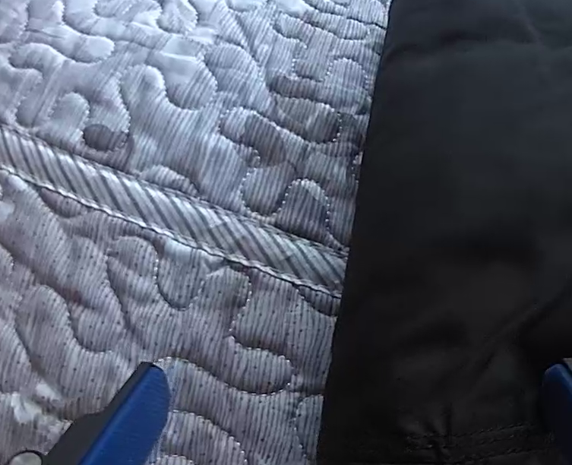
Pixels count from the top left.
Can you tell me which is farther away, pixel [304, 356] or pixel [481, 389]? pixel [304, 356]
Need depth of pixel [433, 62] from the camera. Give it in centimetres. ~16.0 centimeters
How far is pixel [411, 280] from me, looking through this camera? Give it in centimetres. ~12.8 centimeters
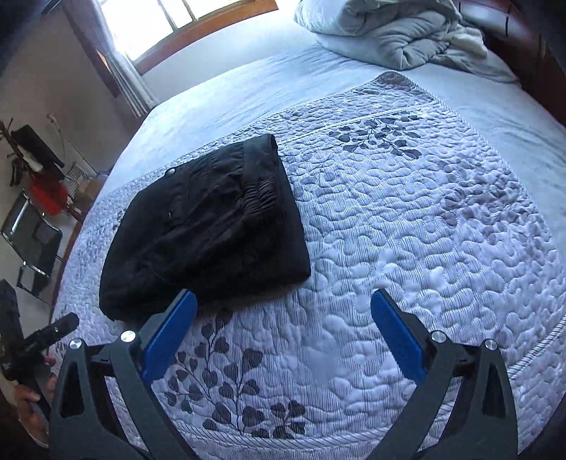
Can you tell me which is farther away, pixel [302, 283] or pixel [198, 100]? pixel [198, 100]
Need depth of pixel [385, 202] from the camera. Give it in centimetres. ~24.5 centimeters
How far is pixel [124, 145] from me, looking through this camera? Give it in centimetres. ~196.5 centimeters
